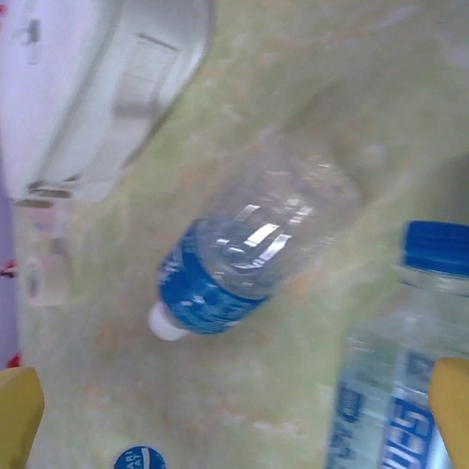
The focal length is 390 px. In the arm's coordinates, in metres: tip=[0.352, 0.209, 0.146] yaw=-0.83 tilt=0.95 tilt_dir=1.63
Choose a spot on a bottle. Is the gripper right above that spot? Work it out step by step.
Bottle: pixel (438, 316)
Spot straight below the gripper: (389, 338)
Offset right in the image ≈ 0.015 m
Offset up in the image ≈ 0.007 m
Image right, in the arm's axes = (cos(yaw), sin(yaw)) = (cos(-0.83), sin(-0.83)) = (0.675, -0.738)
Image up, in the arm's axes = (-sin(yaw), cos(yaw)) = (0.738, 0.675)
Move = offset right × image right + offset up × image up = 0.015 × (0.675, -0.738) + 0.007 × (0.738, 0.675) = (0.015, -0.006) m
Goal = tip + move = (0.352, 0.209) + (0.015, -0.006) = (0.367, 0.203) m
Length of the move = √(0.015² + (-0.006)²) = 0.016 m
Lined up (within 0.02 m)? 0.016 < 0.02, so yes
